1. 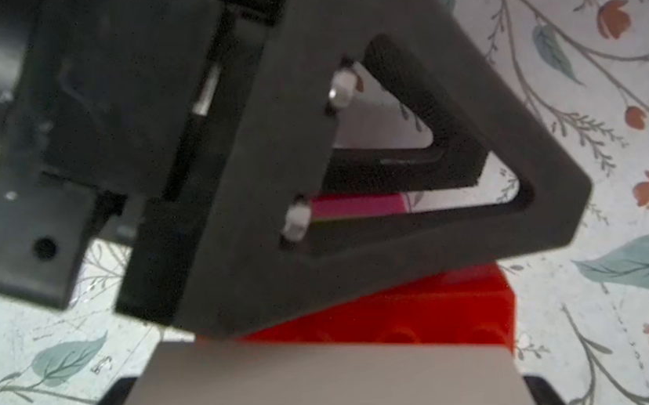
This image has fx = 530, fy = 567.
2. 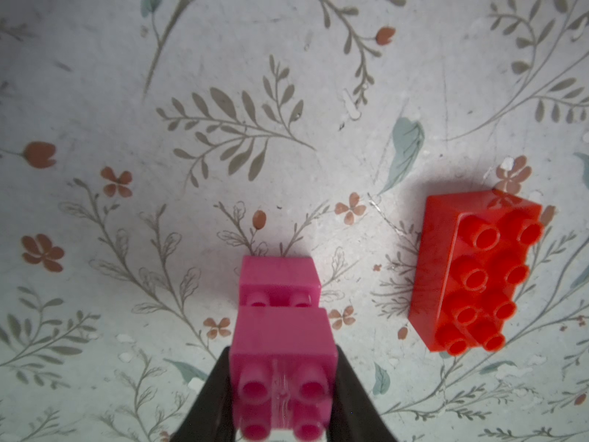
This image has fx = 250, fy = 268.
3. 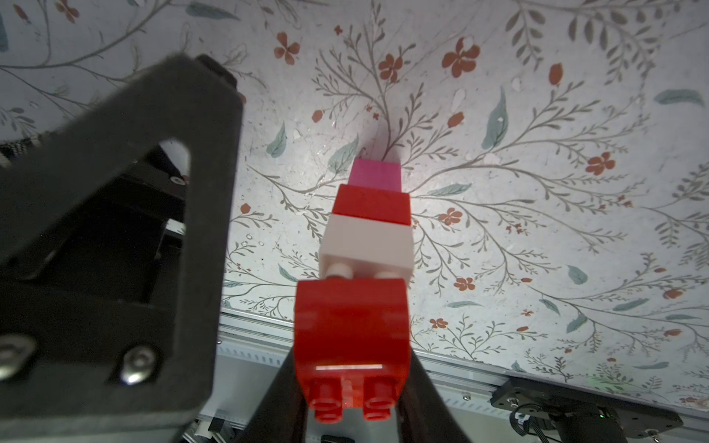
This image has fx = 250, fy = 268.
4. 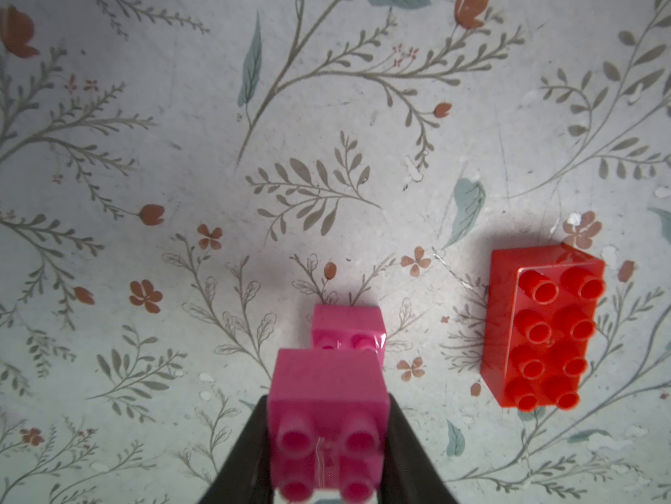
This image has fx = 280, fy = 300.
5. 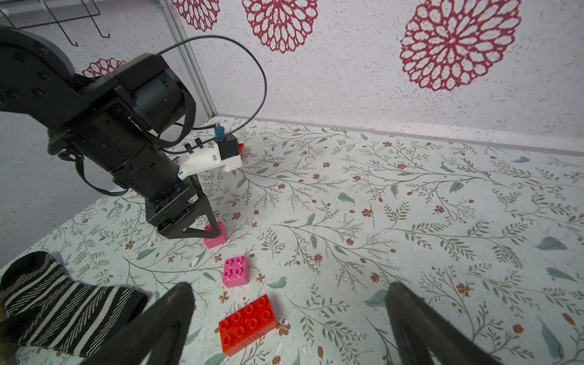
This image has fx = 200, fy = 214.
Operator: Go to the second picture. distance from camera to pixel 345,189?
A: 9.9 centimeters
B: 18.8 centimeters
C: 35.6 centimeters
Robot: A
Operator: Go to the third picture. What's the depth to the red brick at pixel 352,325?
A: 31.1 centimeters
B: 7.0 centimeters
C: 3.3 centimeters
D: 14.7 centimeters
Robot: B
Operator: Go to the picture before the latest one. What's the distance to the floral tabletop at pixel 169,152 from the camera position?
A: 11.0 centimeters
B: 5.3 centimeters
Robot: A
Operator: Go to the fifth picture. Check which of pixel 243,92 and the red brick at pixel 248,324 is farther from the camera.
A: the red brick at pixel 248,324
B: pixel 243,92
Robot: B
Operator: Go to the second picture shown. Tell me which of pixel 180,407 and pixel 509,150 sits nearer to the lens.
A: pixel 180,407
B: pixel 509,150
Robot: B
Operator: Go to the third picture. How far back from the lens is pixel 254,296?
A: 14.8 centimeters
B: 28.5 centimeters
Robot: B
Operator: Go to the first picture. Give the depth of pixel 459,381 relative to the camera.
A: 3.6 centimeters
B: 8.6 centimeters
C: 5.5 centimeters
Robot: B
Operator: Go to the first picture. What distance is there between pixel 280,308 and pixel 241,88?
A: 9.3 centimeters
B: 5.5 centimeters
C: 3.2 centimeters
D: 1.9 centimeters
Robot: C
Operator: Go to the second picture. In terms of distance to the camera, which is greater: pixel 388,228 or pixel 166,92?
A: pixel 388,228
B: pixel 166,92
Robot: A
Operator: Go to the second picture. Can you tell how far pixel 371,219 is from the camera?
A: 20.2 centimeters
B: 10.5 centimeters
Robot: B
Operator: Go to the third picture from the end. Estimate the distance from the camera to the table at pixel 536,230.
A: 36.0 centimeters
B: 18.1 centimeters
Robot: B
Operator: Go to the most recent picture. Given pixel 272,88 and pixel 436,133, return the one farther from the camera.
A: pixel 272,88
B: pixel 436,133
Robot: A
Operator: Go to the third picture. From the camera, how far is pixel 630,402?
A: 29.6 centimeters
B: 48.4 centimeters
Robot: A
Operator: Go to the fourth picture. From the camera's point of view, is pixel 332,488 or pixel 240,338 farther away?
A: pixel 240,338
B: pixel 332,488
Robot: A
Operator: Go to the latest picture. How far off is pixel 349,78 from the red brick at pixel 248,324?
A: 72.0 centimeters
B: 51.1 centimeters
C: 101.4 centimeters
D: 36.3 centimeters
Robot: B
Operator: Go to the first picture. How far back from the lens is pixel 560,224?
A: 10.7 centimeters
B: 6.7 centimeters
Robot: A
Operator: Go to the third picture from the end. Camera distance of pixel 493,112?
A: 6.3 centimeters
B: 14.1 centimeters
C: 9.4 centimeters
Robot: B
